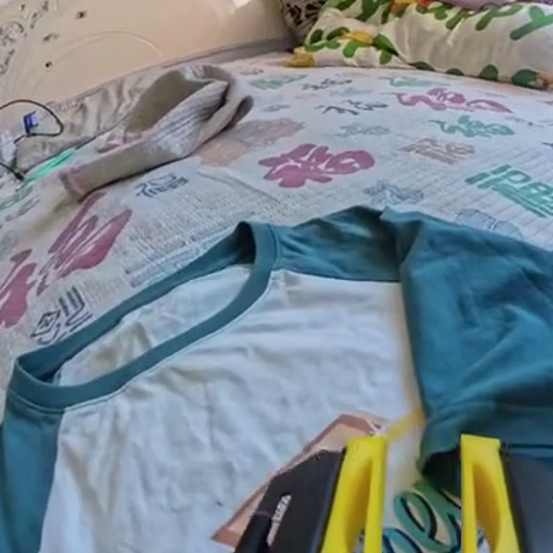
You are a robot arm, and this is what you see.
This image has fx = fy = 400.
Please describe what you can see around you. A white shirt with teal sleeves and a teal collar is spread out on a bed covered with a patterned quilt. Behind it are a crumpled greyish-beige knitted item, a dark cable and a white pillow or cover with a green and yellow print. My black and yellow gripper is at the bottom of the view.
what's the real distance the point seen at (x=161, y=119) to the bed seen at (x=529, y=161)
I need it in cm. 53.0cm
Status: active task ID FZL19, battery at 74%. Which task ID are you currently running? The active task ID is FZL19.
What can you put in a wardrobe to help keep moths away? Cedar blocks or lavender sachets
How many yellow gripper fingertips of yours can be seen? Two
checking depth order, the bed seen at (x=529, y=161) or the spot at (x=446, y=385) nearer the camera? the spot at (x=446, y=385)
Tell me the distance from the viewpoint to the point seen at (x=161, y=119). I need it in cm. 63.1cm
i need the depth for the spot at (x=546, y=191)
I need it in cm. 40.3cm
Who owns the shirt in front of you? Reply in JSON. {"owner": null, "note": "The photo can't show who owns the shirt."}
